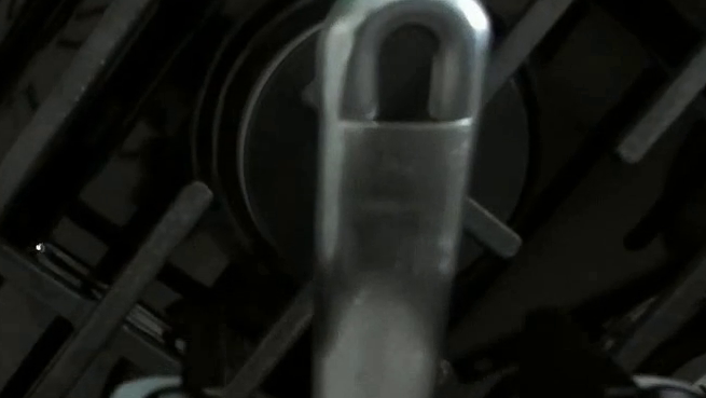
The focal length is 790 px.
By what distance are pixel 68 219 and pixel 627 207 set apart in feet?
0.712

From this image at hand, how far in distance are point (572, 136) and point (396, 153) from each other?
199 millimetres

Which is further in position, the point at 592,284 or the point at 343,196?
the point at 592,284

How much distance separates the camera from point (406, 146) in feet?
0.465

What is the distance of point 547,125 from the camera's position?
322 millimetres

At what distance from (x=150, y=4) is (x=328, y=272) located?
4.96 inches

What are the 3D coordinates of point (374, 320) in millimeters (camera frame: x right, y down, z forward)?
(4, 24, 153)

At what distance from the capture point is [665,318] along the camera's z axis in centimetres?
28.3

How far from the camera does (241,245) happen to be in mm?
305

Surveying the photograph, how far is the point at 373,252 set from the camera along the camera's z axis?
0.149 m

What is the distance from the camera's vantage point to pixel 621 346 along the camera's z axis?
0.285 m

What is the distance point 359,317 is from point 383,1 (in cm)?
5.8

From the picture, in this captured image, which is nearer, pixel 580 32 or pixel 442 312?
pixel 442 312

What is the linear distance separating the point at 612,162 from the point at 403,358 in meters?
0.199

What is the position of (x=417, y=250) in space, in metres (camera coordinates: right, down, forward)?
(0.012, 0.010, 0.150)

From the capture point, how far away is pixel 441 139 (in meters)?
0.143

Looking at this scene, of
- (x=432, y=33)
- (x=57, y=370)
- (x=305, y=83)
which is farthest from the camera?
(x=305, y=83)

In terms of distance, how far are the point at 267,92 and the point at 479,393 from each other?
0.503ft

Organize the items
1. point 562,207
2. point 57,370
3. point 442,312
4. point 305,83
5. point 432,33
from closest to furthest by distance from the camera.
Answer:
point 432,33
point 442,312
point 57,370
point 305,83
point 562,207

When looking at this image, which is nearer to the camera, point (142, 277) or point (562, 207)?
point (142, 277)

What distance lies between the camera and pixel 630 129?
0.273m

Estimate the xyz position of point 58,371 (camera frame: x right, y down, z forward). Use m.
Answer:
(-0.096, 0.057, 0.246)

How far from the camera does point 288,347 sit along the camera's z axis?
0.263m
